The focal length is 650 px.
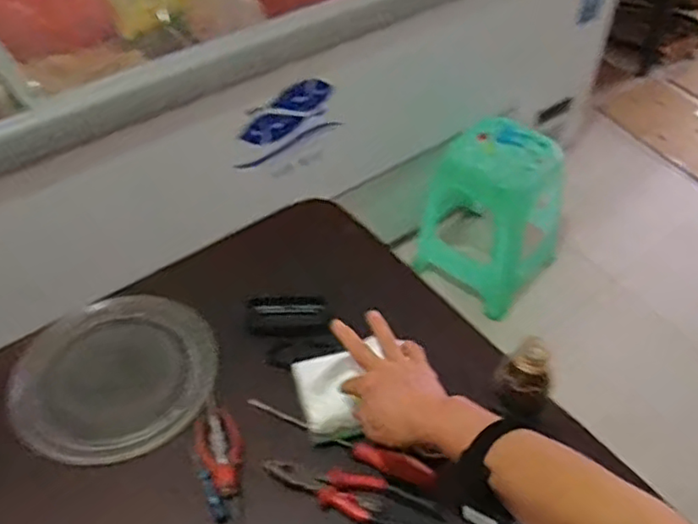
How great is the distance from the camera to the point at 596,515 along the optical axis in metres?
0.405

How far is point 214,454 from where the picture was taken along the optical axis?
74.0cm

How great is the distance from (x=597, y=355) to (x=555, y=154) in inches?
23.99

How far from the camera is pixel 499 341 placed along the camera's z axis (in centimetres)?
201.0

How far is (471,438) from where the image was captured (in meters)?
0.534

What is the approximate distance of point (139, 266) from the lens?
5.099 feet

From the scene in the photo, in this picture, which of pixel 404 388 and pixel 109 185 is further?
pixel 109 185

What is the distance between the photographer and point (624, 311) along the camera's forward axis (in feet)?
5.841

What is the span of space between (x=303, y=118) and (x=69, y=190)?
52.6 centimetres

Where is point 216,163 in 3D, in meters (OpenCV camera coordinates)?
(-0.290, -0.212, 1.518)

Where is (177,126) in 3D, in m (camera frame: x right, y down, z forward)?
(-0.364, -0.285, 1.483)

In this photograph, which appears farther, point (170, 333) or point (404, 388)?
point (170, 333)

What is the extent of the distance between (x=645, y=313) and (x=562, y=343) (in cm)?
25.4

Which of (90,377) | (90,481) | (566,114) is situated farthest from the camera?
(566,114)

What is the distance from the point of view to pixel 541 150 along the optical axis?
5.419ft

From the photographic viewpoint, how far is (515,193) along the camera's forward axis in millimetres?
1628

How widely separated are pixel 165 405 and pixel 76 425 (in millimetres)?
103

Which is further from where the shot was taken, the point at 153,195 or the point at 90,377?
the point at 153,195

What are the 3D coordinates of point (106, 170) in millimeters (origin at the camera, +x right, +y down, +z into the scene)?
(-517, -189, 1484)

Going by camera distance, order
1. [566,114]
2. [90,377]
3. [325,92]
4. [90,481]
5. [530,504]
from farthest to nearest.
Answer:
[566,114]
[325,92]
[90,481]
[90,377]
[530,504]

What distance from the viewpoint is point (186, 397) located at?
0.829 meters

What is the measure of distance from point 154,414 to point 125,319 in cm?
14.8

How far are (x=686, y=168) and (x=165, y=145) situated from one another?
1.776 metres
